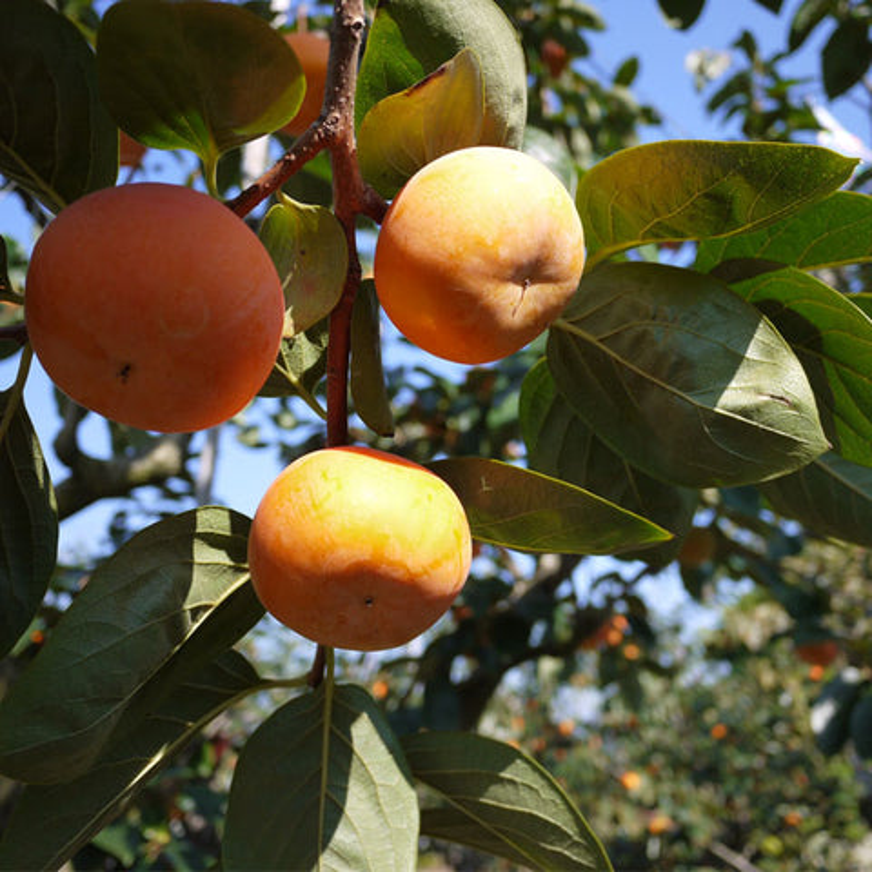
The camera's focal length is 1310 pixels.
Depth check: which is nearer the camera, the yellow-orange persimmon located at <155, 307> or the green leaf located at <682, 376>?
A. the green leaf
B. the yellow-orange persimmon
B. the yellow-orange persimmon

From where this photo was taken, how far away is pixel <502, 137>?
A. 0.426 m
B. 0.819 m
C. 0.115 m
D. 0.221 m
A. 0.426 m

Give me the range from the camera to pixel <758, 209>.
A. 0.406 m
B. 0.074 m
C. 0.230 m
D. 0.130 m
A. 0.406 m

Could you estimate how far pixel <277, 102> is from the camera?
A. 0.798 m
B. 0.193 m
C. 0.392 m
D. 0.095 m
C. 0.392 m

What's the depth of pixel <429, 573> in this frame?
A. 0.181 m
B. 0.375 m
B. 0.375 m

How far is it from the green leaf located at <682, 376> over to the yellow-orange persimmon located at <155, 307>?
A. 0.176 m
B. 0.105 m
A. 0.176 m

